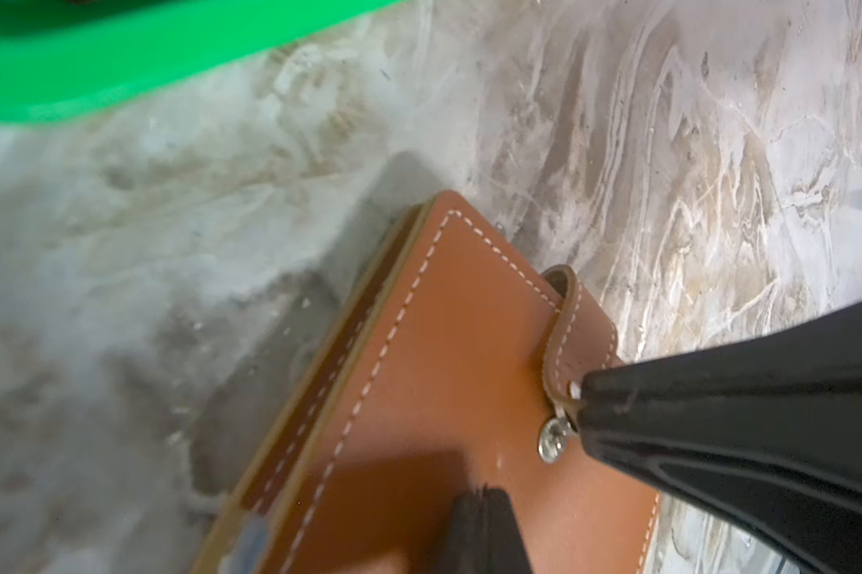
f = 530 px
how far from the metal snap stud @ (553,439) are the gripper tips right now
0.027 metres
